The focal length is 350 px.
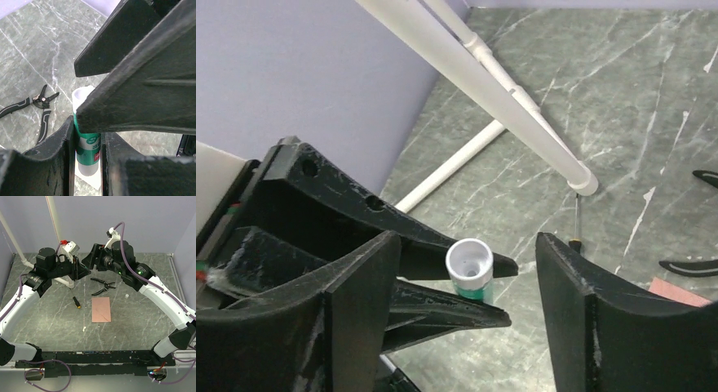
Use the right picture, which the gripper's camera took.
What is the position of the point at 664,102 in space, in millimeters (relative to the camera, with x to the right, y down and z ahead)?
(292, -131, 476)

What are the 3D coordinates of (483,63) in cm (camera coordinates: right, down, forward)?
(5.2, -25.5, 67.8)

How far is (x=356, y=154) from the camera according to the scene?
2.404 ft

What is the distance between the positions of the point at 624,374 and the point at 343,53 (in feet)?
2.295

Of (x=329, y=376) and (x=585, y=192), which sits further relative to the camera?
(x=585, y=192)

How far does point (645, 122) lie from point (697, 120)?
0.064 metres

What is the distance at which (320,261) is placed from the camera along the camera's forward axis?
0.146 metres

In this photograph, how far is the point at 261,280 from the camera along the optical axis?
12.9 centimetres

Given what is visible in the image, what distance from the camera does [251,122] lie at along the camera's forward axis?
58.9 centimetres

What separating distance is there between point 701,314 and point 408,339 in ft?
0.557

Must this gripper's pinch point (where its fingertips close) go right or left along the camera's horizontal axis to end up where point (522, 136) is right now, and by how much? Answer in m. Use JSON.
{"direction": "right", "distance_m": 0.062}

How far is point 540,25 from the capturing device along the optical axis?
655 millimetres

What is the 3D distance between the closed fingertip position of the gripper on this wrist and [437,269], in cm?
4.9

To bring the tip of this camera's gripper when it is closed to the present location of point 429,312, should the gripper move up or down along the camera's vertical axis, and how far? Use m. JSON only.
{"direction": "down", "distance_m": 0.034}

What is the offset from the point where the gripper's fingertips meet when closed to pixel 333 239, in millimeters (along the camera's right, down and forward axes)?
(-62, 2, 19)

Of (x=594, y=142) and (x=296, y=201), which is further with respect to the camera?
(x=594, y=142)

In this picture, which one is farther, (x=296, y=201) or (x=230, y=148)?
(x=230, y=148)

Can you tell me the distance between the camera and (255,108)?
23.10 inches

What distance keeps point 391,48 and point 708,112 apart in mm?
566

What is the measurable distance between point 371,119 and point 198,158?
0.612 m

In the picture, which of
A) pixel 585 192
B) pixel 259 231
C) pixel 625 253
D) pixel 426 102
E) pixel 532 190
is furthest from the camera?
pixel 426 102

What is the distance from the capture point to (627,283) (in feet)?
0.281

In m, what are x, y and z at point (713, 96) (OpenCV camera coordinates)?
(0.339, -0.131, 0.440)

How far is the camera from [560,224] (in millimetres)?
515

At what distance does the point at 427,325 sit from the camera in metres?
0.180

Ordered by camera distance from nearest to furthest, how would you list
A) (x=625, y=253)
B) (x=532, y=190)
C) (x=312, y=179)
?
(x=312, y=179) → (x=625, y=253) → (x=532, y=190)

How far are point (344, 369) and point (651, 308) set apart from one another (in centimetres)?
7.7
